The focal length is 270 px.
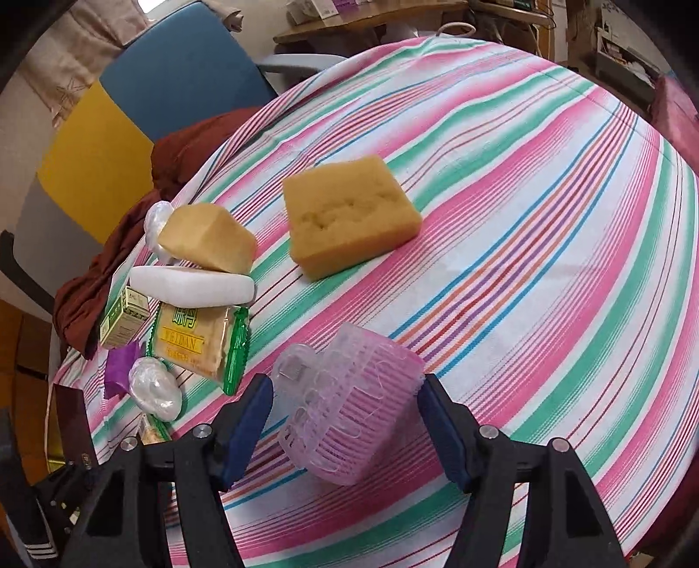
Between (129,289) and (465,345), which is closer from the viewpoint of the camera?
(465,345)

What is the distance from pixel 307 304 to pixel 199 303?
6.3 cm

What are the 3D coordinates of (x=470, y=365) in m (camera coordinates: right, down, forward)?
(0.059, 0.029, 0.114)

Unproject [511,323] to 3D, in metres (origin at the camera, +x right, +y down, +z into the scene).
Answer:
(0.082, 0.009, 0.112)

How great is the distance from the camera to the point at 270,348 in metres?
0.157

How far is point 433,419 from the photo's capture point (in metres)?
0.091

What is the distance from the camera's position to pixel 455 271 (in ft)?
0.432

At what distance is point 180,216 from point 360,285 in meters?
0.135

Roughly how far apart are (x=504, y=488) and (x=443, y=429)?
34mm

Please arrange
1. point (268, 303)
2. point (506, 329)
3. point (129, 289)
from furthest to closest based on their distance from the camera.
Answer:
point (129, 289) → point (268, 303) → point (506, 329)

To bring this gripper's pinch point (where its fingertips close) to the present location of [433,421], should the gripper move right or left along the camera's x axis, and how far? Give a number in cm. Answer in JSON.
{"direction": "right", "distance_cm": 3.2}

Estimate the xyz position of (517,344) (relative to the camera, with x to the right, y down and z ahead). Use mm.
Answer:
(83, 19, 108)

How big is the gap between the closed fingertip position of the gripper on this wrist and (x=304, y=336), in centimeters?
3.8

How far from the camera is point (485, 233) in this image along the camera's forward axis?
13.3cm

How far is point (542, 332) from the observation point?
10.5 centimetres

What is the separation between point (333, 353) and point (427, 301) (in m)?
0.058

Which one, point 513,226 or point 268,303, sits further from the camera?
point 268,303

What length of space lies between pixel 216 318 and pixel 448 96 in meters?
0.276

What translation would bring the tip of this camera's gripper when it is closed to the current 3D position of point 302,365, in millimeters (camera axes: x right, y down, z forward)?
(-21, -8, -5)

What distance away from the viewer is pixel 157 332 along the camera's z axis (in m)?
0.178

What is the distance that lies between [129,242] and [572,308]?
1.395 ft

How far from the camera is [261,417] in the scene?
0.099 meters

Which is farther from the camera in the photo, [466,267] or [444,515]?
[466,267]

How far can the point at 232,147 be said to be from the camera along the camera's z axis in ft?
0.800

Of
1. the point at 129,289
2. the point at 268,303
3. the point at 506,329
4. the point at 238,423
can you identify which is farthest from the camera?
the point at 129,289

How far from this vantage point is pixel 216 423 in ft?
0.259

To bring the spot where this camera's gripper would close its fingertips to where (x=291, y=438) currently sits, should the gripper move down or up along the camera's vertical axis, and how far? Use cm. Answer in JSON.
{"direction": "down", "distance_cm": 2.0}
